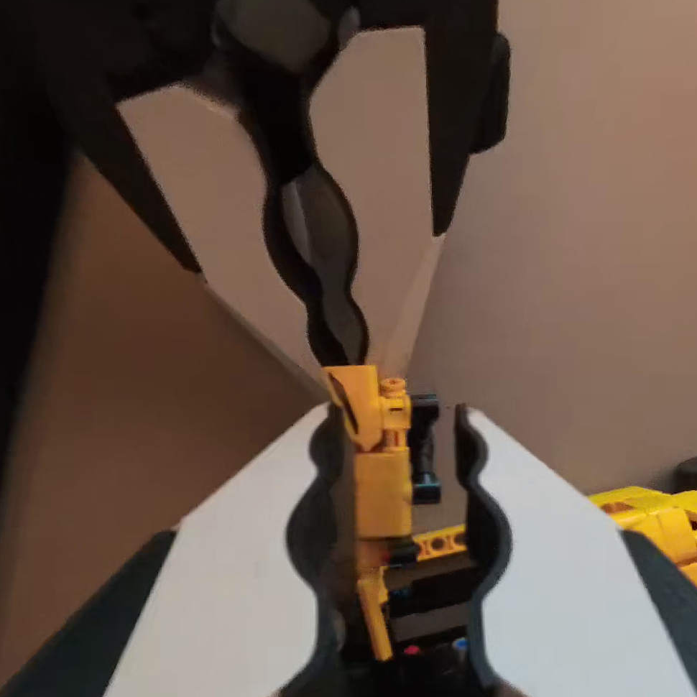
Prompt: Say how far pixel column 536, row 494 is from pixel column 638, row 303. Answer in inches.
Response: 5.3 inches

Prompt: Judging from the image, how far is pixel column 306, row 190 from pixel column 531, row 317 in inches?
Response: 3.4 inches

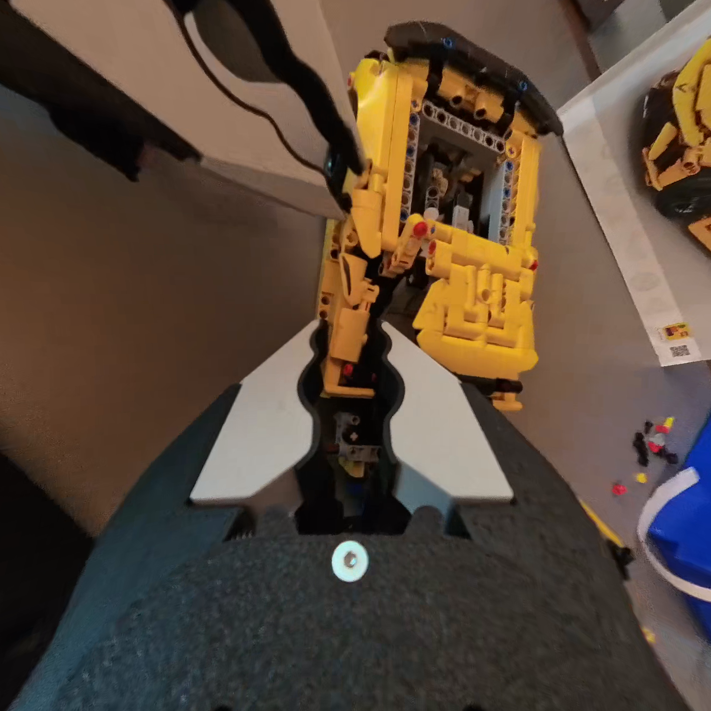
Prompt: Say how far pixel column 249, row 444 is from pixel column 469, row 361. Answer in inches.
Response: 4.0 inches

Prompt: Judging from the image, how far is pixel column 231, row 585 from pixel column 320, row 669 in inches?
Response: 0.7 inches

